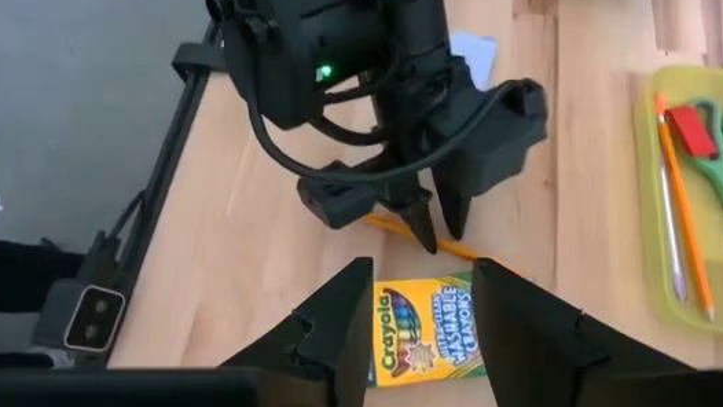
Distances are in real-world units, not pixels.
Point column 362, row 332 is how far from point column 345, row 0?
18.0 cm.
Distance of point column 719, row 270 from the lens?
32.6 cm.
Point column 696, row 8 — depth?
42.3 cm.
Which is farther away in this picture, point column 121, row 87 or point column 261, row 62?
Point column 121, row 87.
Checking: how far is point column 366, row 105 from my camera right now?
41.7 cm.
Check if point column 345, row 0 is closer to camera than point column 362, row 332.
No.
